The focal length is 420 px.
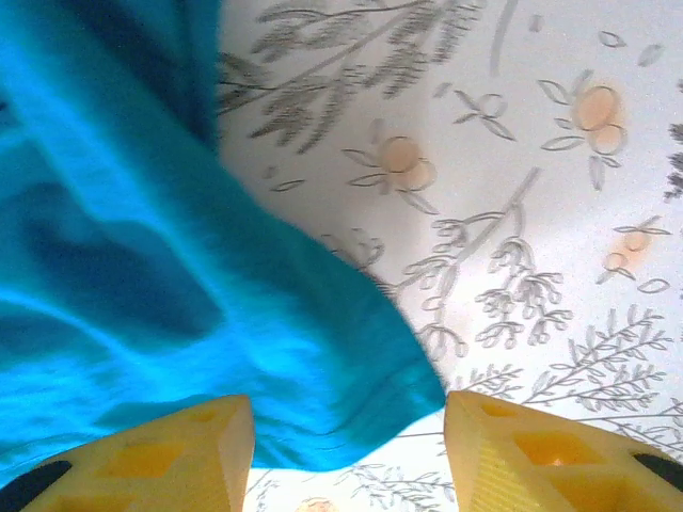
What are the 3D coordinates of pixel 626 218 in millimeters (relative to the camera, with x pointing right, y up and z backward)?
(87, 12, -127)

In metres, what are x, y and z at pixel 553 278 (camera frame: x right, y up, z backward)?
(0.066, -0.007, -0.131)

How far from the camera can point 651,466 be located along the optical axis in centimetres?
6.0

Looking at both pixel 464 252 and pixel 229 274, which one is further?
pixel 464 252

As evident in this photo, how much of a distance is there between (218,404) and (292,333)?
0.029 metres

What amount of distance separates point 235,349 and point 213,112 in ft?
0.219

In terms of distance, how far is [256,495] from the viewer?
15.0 centimetres

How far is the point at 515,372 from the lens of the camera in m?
0.140

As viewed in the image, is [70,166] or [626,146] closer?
[70,166]

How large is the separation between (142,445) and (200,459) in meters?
0.014

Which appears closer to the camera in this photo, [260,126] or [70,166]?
[70,166]

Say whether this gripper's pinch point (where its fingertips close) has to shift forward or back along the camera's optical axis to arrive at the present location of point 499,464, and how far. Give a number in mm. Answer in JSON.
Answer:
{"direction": "back", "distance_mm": 29}

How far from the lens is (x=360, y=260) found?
0.420 feet

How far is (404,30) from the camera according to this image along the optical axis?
112 millimetres

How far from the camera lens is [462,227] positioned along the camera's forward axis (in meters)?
0.126

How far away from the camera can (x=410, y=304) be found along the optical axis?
13.2cm

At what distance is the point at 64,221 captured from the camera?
0.360 feet

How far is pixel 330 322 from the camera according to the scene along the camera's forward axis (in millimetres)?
113

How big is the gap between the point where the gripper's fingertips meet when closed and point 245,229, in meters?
0.049

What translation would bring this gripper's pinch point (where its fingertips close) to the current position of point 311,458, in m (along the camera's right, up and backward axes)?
(-0.012, -0.029, -0.039)

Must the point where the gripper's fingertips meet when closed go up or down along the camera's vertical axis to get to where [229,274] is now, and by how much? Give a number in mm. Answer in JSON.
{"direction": "up", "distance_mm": 31}

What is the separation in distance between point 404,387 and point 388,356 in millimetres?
13

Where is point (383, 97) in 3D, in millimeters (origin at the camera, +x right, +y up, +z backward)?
(11, 44, -116)

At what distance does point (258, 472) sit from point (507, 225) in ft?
0.392

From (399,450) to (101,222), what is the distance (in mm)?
120
